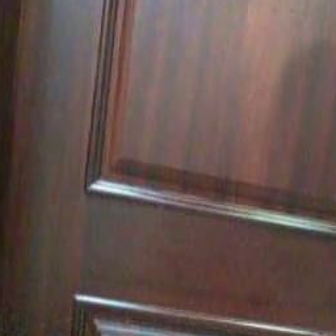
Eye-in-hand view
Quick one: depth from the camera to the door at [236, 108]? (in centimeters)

about 67.9 cm

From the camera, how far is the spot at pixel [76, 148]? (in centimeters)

about 69.1 cm

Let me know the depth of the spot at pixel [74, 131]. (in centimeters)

about 69.3 cm

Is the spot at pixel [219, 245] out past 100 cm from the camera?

no

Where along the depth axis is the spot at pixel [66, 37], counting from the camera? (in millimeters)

about 701 mm

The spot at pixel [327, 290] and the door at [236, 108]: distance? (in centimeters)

about 26.5 cm

